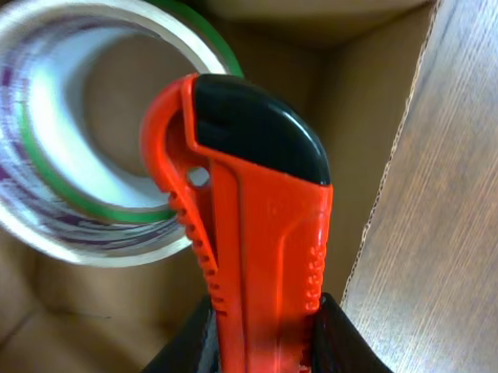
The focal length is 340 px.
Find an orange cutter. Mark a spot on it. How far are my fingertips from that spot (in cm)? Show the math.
Where the fingertips would meet: pixel (265, 310), depth: about 9.5 cm
Orange cutter: pixel (220, 129), depth: about 6.6 cm
Ahead = object depth - fingertip depth = 6.6 - 9.5 = -2.9 cm
Right of the fingertips: about -0.8 cm
Down from the fingertips: about -4.5 cm
Straight-line distance = sqrt(ahead^2 + right^2 + down^2) = sqrt((-2.9)^2 + (-0.8)^2 + (-4.5)^2) = 5.4 cm
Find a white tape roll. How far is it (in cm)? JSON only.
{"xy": [43, 181], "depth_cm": 13.3}
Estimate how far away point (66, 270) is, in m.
0.197
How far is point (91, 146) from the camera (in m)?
0.177
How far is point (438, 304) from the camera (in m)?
0.241
